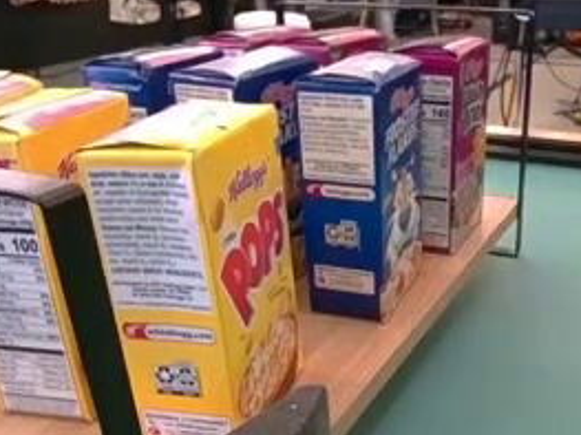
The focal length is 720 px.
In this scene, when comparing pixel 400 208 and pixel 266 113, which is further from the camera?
pixel 400 208

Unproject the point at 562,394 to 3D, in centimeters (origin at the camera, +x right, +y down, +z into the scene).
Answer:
(14.7, 9.5, 36.3)

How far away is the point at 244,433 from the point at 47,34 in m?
5.327

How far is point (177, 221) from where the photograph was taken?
0.240 meters

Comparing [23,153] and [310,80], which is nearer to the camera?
[23,153]

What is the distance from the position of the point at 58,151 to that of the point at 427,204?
0.217 meters

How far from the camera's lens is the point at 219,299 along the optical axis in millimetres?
251

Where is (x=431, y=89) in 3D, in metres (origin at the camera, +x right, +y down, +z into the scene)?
(0.079, -0.070, 0.397)

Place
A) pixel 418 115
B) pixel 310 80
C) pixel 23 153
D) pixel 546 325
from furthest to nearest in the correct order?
pixel 546 325 → pixel 418 115 → pixel 310 80 → pixel 23 153

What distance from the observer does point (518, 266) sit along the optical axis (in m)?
0.511

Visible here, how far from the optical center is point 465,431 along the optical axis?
1.127ft

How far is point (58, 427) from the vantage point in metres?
0.309

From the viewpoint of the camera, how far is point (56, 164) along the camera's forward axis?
28.2 cm

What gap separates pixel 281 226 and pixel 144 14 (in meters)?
4.717

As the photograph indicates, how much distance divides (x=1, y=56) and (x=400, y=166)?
5261 millimetres

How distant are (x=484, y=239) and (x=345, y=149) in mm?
162

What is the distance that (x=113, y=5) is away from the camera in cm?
487.1

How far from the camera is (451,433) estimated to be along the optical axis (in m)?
0.343

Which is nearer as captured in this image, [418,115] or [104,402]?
[104,402]

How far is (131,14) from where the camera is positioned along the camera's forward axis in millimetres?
4818

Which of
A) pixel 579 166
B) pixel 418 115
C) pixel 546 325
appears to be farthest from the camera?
pixel 579 166

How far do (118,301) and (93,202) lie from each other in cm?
3.6

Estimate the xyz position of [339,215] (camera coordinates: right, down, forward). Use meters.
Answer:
(0.025, -0.001, 0.355)
